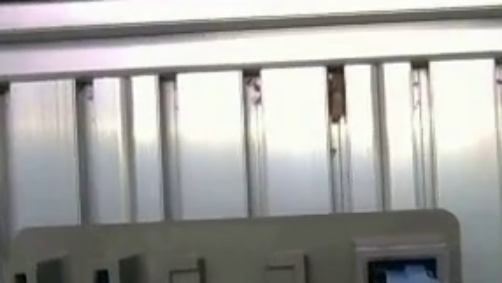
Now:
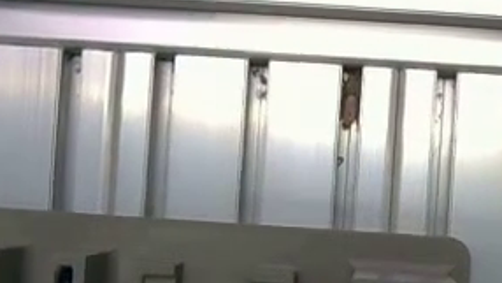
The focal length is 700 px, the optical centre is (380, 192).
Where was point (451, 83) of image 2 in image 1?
[425, 72]
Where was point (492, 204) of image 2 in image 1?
[473, 176]
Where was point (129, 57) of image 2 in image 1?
[134, 80]
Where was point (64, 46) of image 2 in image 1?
[75, 77]
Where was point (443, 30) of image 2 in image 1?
[412, 26]
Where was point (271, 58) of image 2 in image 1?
[262, 67]
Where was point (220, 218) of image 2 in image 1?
[232, 215]
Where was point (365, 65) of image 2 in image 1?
[347, 64]
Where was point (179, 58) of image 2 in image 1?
[180, 77]
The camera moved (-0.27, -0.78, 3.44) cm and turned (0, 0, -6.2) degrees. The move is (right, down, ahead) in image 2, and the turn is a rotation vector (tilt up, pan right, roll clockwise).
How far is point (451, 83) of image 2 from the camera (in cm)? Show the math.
Match in image 1: (425, 72)
Lens distortion: small
With the camera's turn undone = (425, 72) rotated by (0, 0, 6.2) degrees = (438, 78)
Disparity in x = 438 − 451 = -13 px
Pixels from centre = 438 − 380 = 58 px
Depth = (focal length × move right − pixels from centre × move ahead) ÷ disparity = (700 × (-0.27) − 58 × 3.44) ÷ (-13) = (-189 − 199.52) ÷ (-13) = -388.52 ÷ (-13) = 29.9 cm
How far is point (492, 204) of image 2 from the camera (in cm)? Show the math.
Match in image 1: (473, 176)
Lens distortion: small
With the camera's turn undone = (473, 176) rotated by (0, 0, 6.2) degrees = (474, 186)
Disparity in x = 474 − 492 = -18 px
Pixels from centre = 474 − 380 = 94 px
Depth = (focal length × move right − pixels from centre × move ahead) ÷ disparity = (700 × (-0.27) − 94 × 3.44) ÷ (-18) = (-189 − 323.36) ÷ (-18) = -512.36 ÷ (-18) = 28.5 cm
